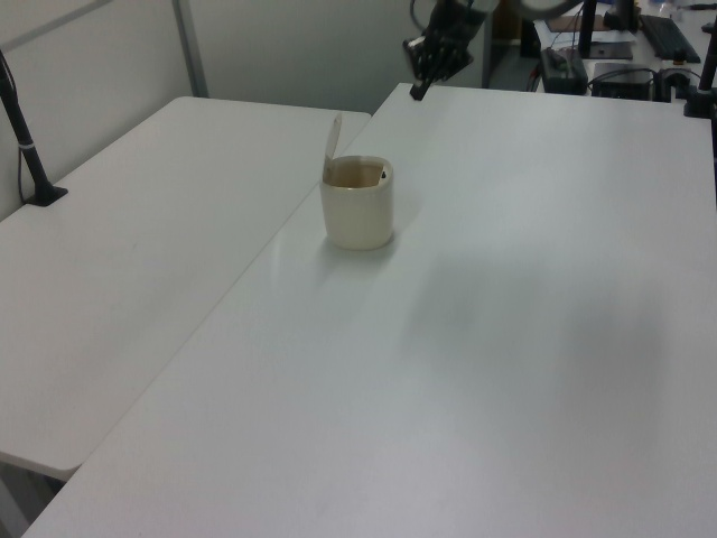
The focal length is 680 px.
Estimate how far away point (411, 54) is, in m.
1.015
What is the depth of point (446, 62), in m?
1.050
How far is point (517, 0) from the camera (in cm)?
87.0
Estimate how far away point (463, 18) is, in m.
0.975
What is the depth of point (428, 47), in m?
1.022
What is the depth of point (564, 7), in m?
0.843
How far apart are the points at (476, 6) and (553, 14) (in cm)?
14.9
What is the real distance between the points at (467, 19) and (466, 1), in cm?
2.4
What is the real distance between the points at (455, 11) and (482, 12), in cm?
4.2
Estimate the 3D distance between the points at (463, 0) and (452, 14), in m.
0.023
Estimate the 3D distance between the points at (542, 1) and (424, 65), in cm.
26.5
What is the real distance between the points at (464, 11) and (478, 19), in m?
0.028
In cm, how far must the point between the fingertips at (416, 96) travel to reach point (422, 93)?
1.8
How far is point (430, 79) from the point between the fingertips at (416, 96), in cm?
4.2
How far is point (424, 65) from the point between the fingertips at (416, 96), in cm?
5.4
